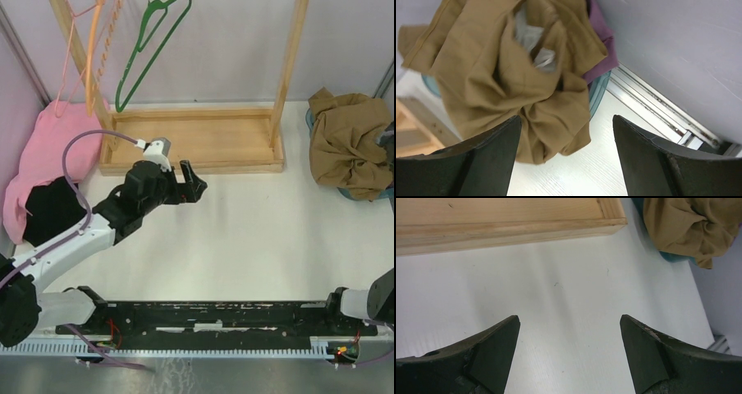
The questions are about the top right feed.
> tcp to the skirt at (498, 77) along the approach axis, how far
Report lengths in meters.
0.121 m
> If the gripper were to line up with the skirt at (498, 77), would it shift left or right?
left
